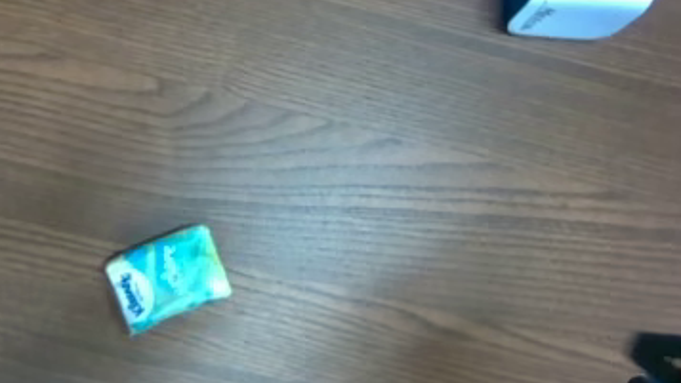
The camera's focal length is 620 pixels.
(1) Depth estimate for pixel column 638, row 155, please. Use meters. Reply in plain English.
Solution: From the viewpoint of this photo, pixel column 638, row 155 is 0.528m away.
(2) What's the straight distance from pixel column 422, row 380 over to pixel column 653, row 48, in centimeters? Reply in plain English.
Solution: Pixel column 653, row 48 lies at a distance from pixel column 422, row 380 of about 32.4cm.
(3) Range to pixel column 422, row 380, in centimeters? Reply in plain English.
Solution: The camera sees pixel column 422, row 380 at a depth of 47.2cm.
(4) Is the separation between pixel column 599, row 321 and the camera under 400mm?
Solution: nope
